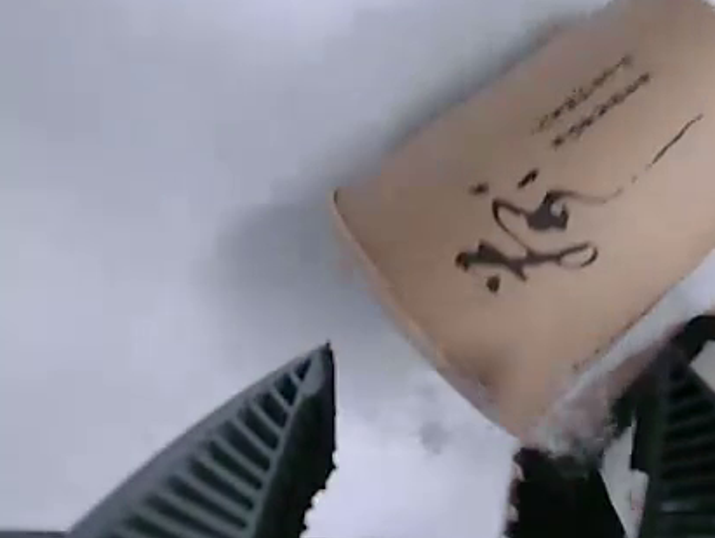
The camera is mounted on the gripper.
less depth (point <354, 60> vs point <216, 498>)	point <216, 498>
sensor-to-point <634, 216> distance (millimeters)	149
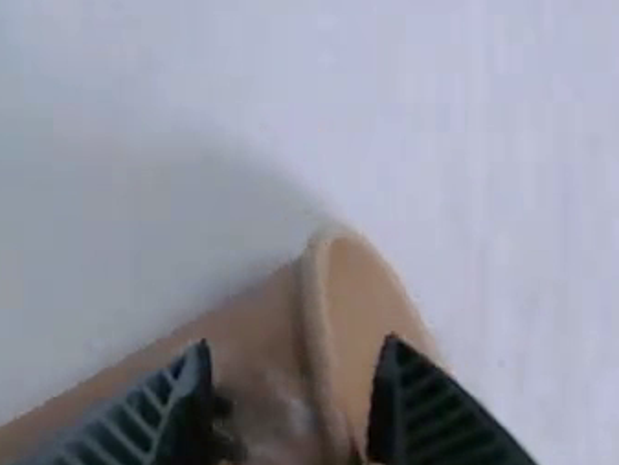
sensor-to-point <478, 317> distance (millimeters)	173
